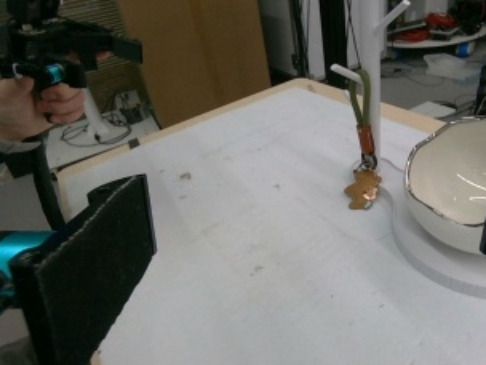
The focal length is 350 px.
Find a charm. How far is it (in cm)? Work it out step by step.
Position in the image: (360, 191)
Opposite edges: (350, 185), (376, 194)
Span in pixels = √((376 - 350)² + (194 - 185)²) = 28 px
Physical span ≈ 3.3 cm
Distance = focal length × physical span / span in pixels = 350 × 3.3 / 28 = 41.2 cm
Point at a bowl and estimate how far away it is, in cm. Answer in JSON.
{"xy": [483, 144], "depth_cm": 34.2}
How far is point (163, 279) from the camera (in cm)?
37.2
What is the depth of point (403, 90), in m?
2.375
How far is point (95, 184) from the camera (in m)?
0.569
